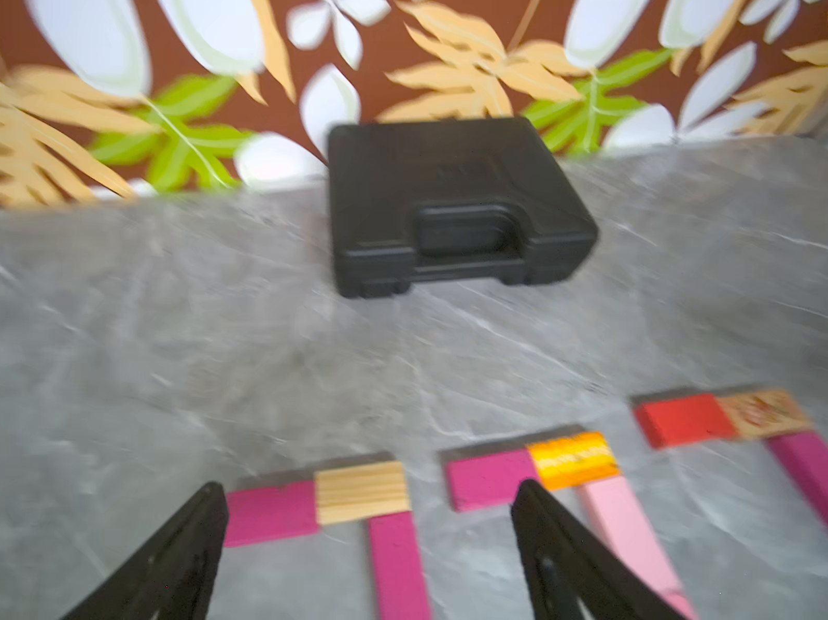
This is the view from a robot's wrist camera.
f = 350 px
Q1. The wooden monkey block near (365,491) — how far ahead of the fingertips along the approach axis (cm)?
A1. Estimated 9.2 cm.

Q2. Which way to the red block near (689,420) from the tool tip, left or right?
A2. My answer: right.

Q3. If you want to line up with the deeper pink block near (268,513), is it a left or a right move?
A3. Going by the photo, left.

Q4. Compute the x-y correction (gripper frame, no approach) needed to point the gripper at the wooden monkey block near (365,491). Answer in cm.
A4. To line the gripper up with the wooden monkey block near (365,491) in its own frame, it should move 0.2 cm left and 11.9 cm down.

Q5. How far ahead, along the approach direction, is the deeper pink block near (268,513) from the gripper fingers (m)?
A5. The deeper pink block near (268,513) is 0.080 m ahead.

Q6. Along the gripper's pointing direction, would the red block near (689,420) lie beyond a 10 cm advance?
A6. Yes

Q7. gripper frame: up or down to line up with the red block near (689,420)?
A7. For pointing at the red block near (689,420), the required vertical shift in gripper coordinates is down.

